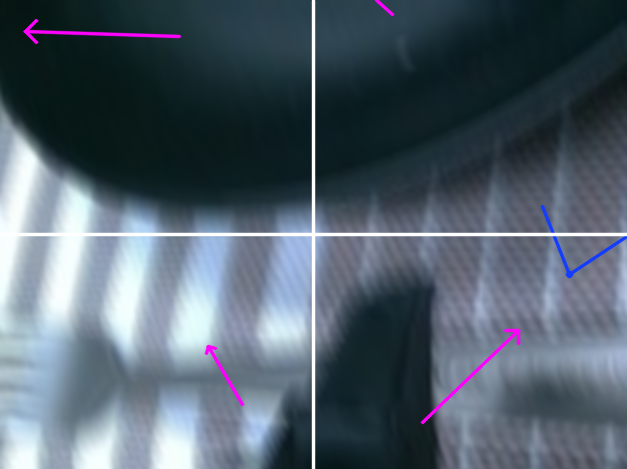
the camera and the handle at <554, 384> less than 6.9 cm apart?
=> No.
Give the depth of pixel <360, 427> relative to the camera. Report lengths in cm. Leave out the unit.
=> 7.1
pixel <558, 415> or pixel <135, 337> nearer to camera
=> pixel <558, 415>
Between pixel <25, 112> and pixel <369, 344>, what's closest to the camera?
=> pixel <369, 344>
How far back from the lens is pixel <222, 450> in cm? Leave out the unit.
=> 17.5
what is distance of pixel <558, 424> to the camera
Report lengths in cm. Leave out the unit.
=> 10.2
